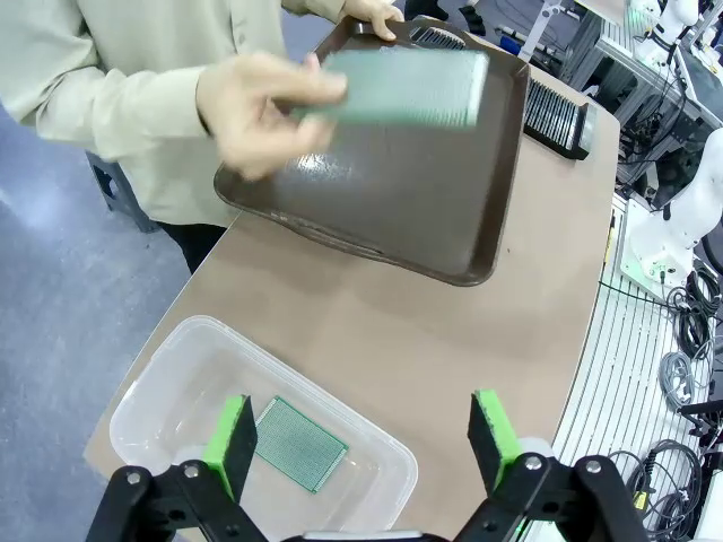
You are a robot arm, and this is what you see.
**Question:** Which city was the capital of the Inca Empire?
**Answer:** Cusco was the capital of the Inca Empire.

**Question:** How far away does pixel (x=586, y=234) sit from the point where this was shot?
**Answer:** Close to 696mm.

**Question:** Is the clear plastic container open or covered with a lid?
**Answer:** The clear plastic container is open, with no lid on it.

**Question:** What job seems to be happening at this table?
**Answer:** It looks like green circuit boards are being moved or sorted between containers on the table.

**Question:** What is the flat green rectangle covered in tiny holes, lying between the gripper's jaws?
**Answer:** It is a perforated prototyping circuit board.

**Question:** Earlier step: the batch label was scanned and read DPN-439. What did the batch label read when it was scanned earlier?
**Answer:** The batch label read DPN-439.

